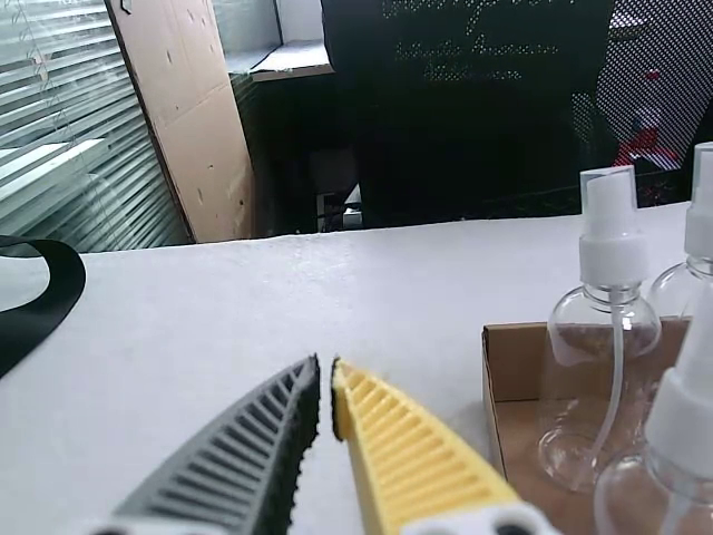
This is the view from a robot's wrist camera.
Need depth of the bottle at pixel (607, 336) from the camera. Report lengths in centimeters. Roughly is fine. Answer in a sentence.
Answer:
The z-distance from the camera to the bottle at pixel (607, 336) is 19 cm.
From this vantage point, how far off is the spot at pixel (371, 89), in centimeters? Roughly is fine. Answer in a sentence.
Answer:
The z-distance from the camera to the spot at pixel (371, 89) is 58 cm.
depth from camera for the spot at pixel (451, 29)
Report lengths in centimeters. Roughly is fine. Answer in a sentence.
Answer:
In camera coordinates, the spot at pixel (451, 29) has a depth of 53 cm.
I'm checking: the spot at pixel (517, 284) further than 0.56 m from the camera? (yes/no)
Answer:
No
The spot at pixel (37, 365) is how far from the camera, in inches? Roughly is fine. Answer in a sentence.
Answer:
The camera sees the spot at pixel (37, 365) at a depth of 15 in.
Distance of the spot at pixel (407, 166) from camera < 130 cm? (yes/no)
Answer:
Yes
